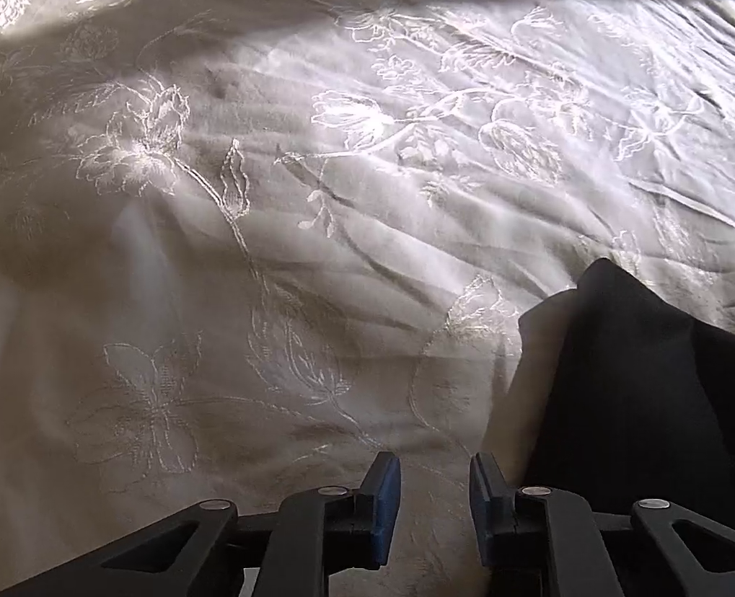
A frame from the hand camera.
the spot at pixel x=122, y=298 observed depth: 236 millimetres
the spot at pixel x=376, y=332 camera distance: 246 millimetres
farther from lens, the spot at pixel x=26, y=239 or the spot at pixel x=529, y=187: the spot at pixel x=529, y=187
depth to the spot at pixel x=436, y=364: 243 millimetres
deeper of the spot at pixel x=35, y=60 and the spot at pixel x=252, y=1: the spot at pixel x=252, y=1
